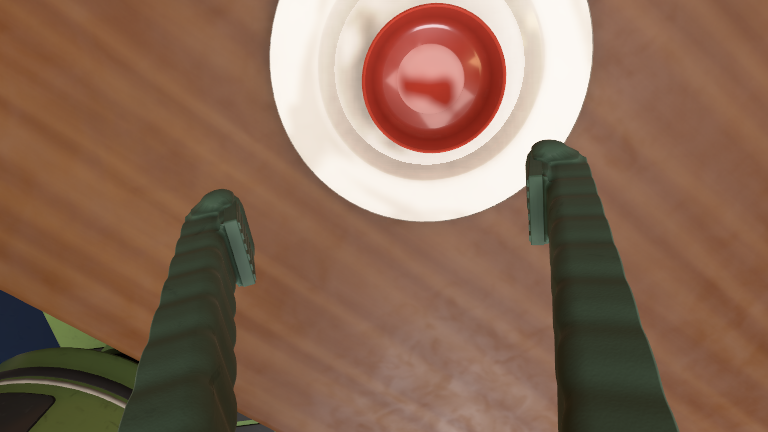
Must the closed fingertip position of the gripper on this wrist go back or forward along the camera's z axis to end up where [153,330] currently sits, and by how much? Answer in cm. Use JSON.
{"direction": "back", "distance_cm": 11.0}

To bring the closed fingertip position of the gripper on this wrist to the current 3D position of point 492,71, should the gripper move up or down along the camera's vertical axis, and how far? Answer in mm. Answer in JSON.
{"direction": "up", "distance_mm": 116}

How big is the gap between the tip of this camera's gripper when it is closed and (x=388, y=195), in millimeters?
203

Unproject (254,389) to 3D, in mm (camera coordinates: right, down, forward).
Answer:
(-156, 209, 543)

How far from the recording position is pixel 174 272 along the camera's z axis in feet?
0.52

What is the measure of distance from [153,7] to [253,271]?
1.014 ft

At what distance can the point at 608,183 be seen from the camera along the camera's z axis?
1.474 ft

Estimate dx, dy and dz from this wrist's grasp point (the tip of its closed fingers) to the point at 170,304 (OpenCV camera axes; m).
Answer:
(-0.065, 0.034, -0.097)

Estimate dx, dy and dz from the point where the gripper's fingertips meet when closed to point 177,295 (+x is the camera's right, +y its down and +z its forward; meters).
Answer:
(-0.066, 0.032, -0.092)

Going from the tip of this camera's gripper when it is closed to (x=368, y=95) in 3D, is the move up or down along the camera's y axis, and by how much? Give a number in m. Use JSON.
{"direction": "up", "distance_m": 0.095}

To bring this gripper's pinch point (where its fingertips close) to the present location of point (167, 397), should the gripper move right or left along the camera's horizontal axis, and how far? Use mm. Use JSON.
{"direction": "left", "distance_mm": 47}

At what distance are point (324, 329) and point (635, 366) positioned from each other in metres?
0.45

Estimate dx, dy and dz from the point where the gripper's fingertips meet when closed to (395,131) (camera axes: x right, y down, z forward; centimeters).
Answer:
(1.0, -6.8, 16.7)

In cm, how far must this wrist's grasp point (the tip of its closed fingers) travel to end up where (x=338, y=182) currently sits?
20.3

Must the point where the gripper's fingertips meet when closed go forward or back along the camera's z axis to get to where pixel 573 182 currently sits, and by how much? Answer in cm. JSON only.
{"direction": "back", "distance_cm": 5.6}

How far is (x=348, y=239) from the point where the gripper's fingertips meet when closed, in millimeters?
243

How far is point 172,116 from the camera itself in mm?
425

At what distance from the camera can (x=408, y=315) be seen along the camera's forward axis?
50.5cm

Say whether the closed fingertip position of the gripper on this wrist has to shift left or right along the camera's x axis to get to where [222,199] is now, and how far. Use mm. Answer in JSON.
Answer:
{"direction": "left", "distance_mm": 78}

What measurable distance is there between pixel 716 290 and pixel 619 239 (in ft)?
0.44
